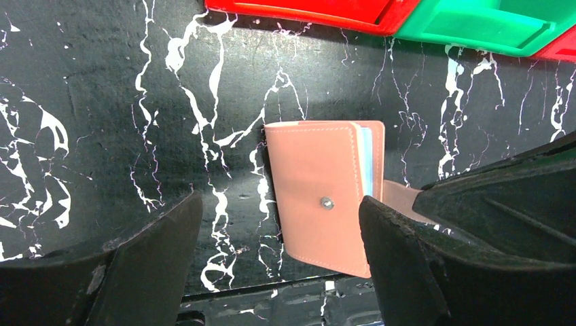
what's the gap in depth from the surface at 426,24 to the surface at 259,161
(A) 2.2 inches
(B) 1.6 inches
(B)
how far away is the surface at 331,308 from the camera in this shot
(A) 23.3 inches
(B) 5.4 inches
(C) 11.2 inches
(C)
At what distance from the camera does the surface at 279,127 appear?
(A) 3.1 inches
(B) 7.6 inches
(C) 12.0 inches
(D) 4.8 inches
(B)
Give me the depth of the surface at 244,219.
(A) 14.3 inches
(B) 9.1 inches
(B)
What's the distance to the surface at 334,190 from the camera position?
(A) 7.2 inches
(B) 3.4 inches
(A)
How far is the surface at 151,225 from me, looking through this camera?
(A) 15.5 inches
(B) 3.9 inches
(C) 7.8 inches
(D) 30.7 inches
(B)
Between the surface at 244,219 and the surface at 331,308, what's the distance?
(A) 5.3 inches
(B) 2.6 inches
(C) 1.3 inches
(A)
